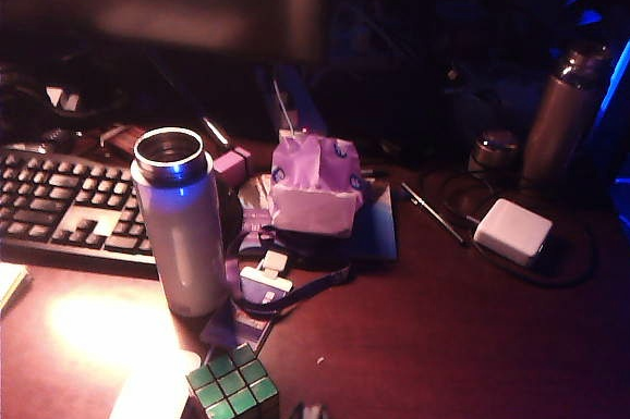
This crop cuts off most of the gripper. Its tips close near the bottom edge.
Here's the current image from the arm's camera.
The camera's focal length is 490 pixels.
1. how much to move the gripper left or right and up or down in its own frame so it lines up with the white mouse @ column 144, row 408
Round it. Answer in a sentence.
It's 7 inches to the left and 11 inches down.
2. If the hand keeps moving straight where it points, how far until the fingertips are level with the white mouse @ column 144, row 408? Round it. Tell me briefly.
Still 9 inches.
